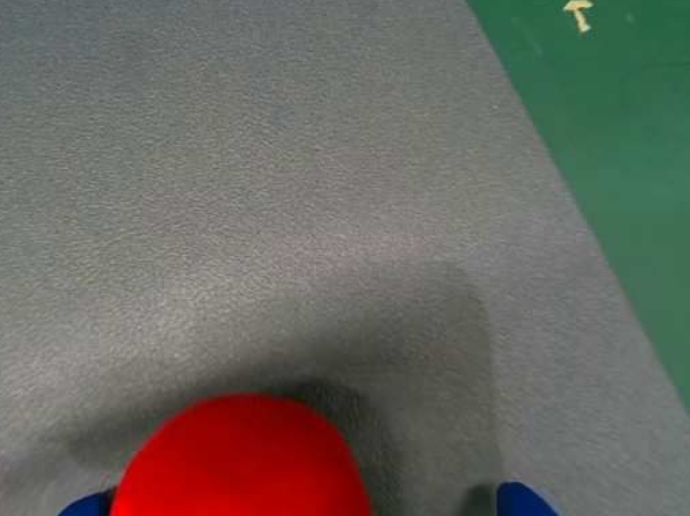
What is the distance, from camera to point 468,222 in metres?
0.108

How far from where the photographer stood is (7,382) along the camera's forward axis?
0.094 metres

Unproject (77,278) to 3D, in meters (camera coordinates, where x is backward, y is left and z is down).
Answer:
(-0.100, 0.056, 0.004)

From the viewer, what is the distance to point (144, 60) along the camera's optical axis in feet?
0.383

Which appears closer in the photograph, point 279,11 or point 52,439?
point 52,439

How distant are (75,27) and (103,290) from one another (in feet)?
0.225

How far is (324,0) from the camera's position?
0.411 feet

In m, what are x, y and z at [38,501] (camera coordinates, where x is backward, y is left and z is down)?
(-0.088, 0.057, 0.045)

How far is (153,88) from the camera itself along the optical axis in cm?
11.4

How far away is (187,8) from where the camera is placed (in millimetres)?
122

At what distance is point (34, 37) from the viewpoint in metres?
0.117

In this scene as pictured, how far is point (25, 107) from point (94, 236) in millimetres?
37

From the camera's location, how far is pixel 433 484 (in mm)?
92

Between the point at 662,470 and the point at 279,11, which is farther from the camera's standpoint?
the point at 279,11

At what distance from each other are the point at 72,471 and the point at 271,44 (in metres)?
0.105

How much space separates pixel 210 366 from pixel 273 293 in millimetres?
19

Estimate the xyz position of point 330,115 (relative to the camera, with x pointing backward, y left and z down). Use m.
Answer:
(-0.115, 0.004, -0.035)

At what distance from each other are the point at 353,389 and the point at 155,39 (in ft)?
0.319

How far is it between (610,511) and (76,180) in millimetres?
132

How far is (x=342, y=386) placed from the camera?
0.317 feet
